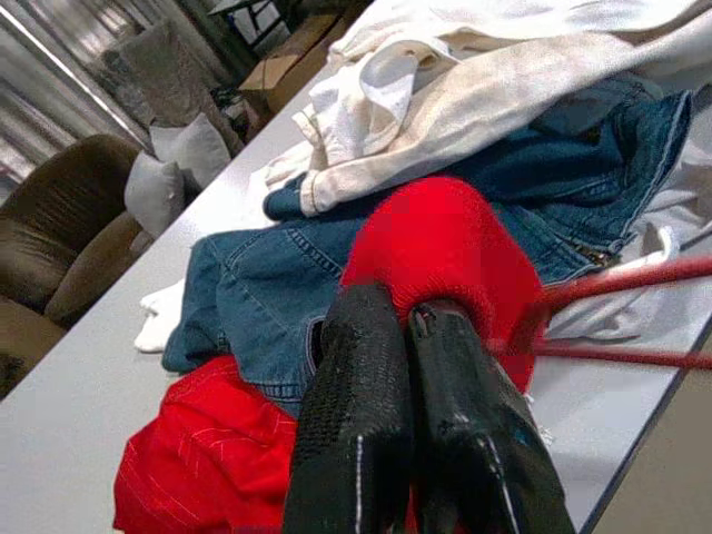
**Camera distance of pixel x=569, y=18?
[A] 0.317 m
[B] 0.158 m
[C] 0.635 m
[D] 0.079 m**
[A] 0.317 m

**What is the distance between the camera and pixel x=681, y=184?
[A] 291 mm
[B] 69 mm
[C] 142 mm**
[A] 291 mm

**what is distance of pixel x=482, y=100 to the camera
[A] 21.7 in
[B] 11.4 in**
[B] 11.4 in

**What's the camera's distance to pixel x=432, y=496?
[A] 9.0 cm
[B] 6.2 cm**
[B] 6.2 cm

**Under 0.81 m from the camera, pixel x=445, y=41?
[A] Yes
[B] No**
[A] Yes

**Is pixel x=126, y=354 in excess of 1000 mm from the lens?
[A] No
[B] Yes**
[A] No

